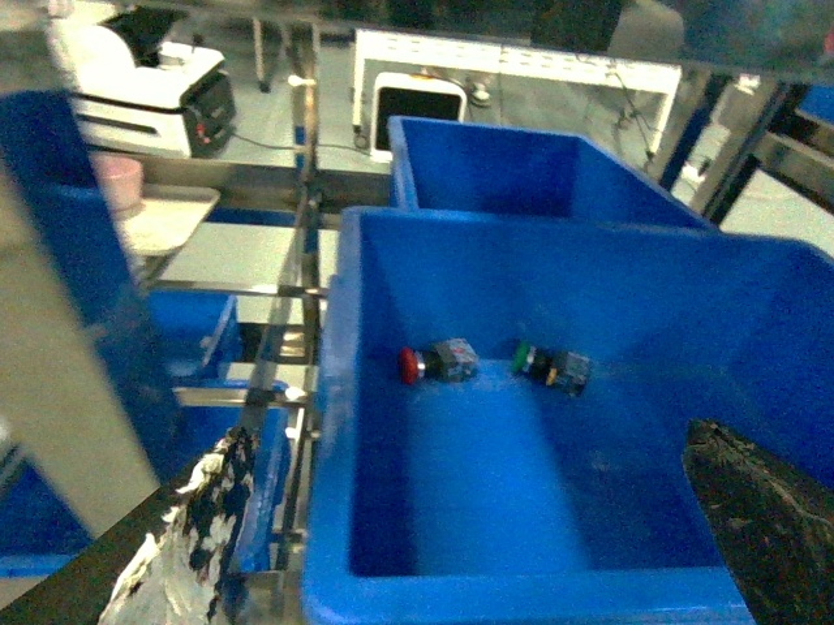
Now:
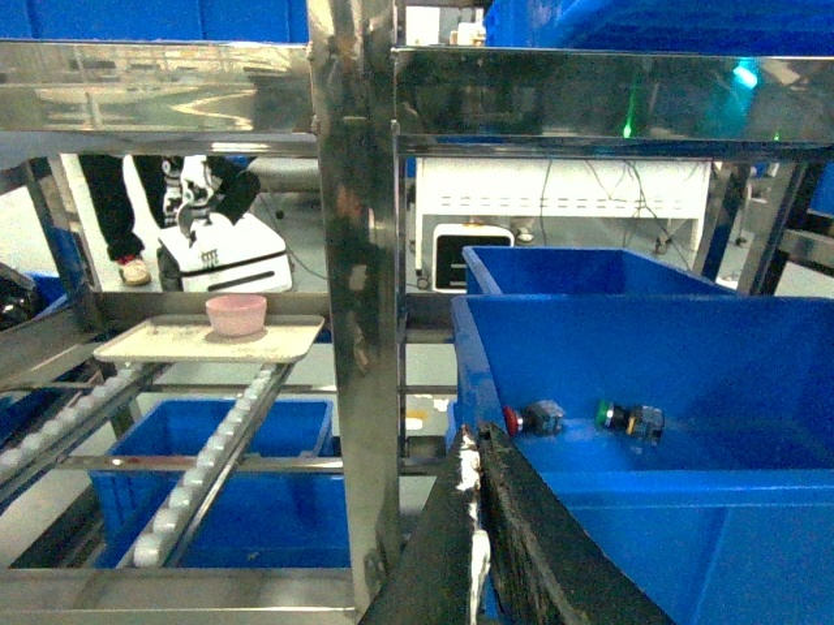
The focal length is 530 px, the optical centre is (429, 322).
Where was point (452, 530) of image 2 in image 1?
on the gripper
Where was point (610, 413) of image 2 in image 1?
[530, 358]
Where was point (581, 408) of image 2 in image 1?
[499, 346]
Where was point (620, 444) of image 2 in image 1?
[535, 398]
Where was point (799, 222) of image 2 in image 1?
[783, 124]
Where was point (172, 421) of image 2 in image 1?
hidden
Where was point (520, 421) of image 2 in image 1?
[422, 366]
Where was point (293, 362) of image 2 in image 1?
[171, 254]
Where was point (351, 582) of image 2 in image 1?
hidden
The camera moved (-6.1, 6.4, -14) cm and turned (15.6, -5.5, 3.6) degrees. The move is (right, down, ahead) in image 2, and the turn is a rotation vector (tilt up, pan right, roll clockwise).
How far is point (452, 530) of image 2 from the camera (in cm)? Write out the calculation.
Same point in image 1: it moves with the camera, so can't triangulate
Estimated depth ~ 7.3 cm
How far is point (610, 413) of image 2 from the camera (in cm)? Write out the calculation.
Same point in image 1: (530, 358)
Lens distortion: small
With the camera's turn undone = (530, 358) rotated by (-15.6, 5.5, -3.6) degrees = (599, 503)
Shift in y = 503 - 413 = 90 px
Pixels from centre = 503 - 322 = 181 px
Depth = (focal length * move down - pixels from centre * move ahead) / shift = (530 * 6.4 - 181 * (-14)) / 90 = (3392 - (-2534)) / 90 = 5926 / 90 = 65.8 cm
